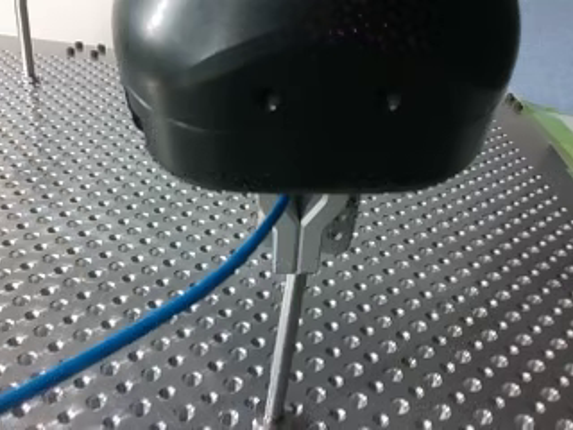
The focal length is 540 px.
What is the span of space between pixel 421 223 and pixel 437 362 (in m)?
0.148

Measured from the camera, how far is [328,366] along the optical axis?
10.93 inches

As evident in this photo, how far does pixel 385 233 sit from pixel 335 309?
99 millimetres

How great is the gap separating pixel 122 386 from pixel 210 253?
0.381 feet

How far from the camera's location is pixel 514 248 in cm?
40.3

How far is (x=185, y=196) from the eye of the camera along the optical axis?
1.339 ft

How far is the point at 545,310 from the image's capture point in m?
0.342

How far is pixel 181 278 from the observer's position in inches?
12.68

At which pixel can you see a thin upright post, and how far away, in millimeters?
[282, 350], 214 millimeters

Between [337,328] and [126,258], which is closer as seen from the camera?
[337,328]

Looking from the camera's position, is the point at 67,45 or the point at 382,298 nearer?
the point at 382,298

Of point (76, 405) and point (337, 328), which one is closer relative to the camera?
point (76, 405)

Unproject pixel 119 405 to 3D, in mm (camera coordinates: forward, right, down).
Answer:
(239, -75, 86)

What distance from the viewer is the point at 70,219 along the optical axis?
1.187ft

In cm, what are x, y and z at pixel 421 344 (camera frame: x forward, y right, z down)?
(30.1, 7.4, 7.1)

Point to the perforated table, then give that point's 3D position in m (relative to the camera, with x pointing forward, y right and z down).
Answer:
(6,180), at (0.394, -0.207, -0.026)

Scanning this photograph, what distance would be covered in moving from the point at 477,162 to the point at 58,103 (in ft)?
1.353

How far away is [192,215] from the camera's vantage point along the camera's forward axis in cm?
38.4

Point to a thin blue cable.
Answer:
(140, 326)

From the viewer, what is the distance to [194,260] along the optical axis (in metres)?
0.340
